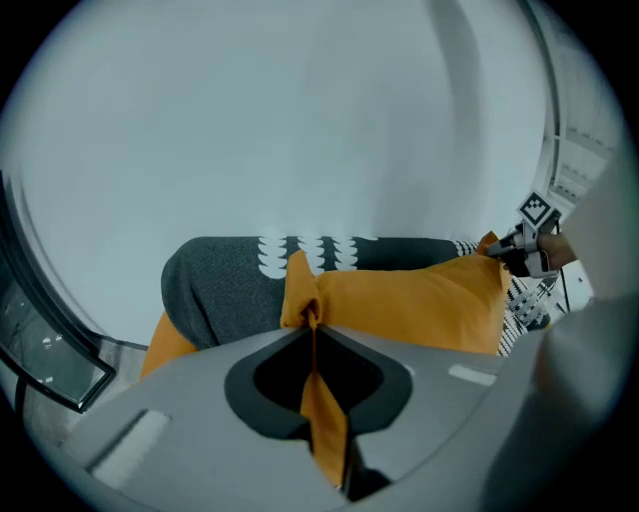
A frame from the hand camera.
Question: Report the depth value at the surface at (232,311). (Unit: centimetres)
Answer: Roughly 24.3 cm.

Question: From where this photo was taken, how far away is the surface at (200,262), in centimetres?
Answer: Roughly 22.3 cm.

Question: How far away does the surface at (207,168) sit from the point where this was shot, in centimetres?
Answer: Roughly 18.4 cm.

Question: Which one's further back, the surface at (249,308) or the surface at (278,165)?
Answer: The surface at (249,308).

